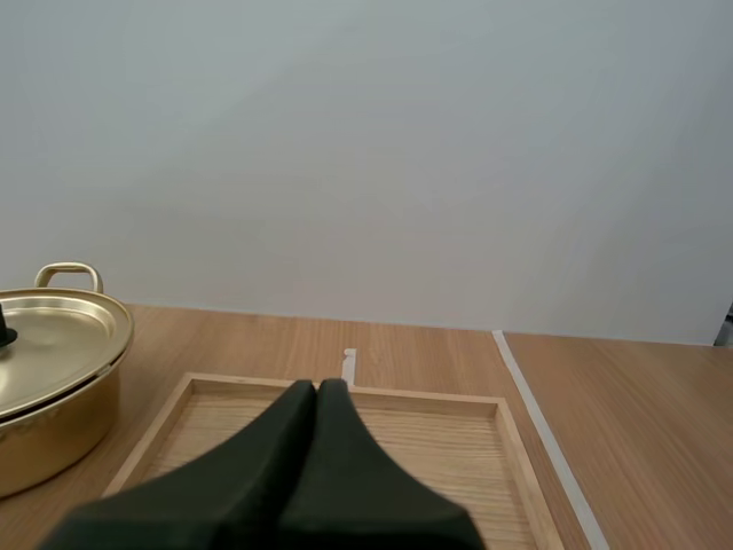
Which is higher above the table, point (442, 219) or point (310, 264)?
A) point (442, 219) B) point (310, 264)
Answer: A
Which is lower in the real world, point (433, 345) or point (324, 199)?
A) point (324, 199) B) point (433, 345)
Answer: B
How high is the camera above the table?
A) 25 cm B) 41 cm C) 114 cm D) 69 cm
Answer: A
